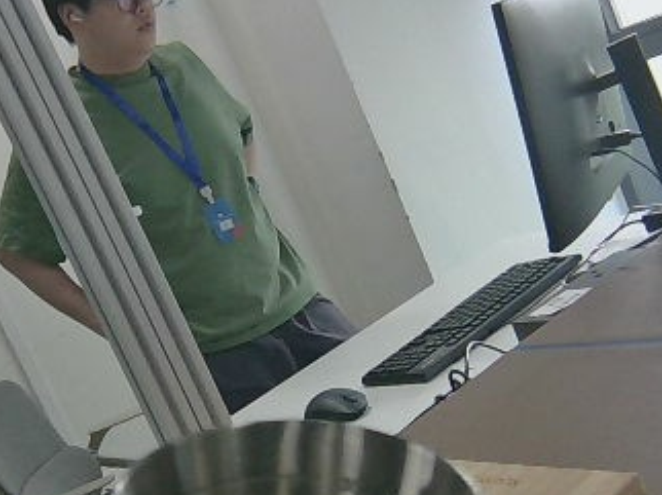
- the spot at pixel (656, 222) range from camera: 1.63 metres
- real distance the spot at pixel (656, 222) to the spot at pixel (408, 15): 1.36 metres
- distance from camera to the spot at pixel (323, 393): 1.43 metres
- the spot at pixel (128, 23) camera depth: 1.80 metres
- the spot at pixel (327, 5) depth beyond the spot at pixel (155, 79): 0.74 metres
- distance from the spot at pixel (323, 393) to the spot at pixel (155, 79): 0.79 metres
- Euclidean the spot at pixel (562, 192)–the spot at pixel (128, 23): 0.93 metres
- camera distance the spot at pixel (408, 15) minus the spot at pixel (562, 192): 1.54 metres
